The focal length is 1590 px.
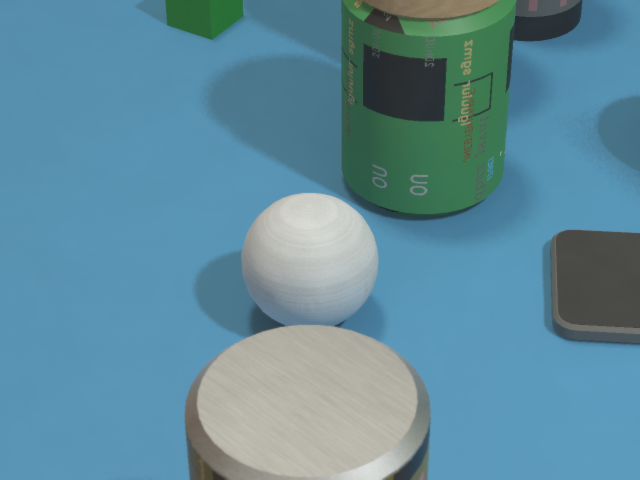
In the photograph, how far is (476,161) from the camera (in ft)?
2.334

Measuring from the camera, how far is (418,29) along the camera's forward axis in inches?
26.19

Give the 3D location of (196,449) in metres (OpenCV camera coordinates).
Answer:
(-0.036, 0.061, 0.465)

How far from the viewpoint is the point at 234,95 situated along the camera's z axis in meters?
0.812

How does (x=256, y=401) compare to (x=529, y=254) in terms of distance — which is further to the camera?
(x=529, y=254)

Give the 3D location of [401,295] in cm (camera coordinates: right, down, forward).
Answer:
(3.5, 2.4, 68.5)

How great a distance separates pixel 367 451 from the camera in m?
0.458

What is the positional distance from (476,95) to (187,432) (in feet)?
0.888

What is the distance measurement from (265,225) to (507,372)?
11.5 centimetres

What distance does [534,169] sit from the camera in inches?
29.85

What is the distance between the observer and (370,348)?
19.42 inches

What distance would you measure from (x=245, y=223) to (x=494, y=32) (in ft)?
0.473

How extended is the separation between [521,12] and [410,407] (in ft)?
1.359

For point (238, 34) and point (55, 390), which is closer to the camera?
point (55, 390)

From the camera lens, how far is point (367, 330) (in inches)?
26.27

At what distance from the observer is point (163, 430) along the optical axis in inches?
24.47

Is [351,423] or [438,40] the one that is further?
[438,40]

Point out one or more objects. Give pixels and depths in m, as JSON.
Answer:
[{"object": "ball", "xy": [309, 260], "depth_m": 0.630}]
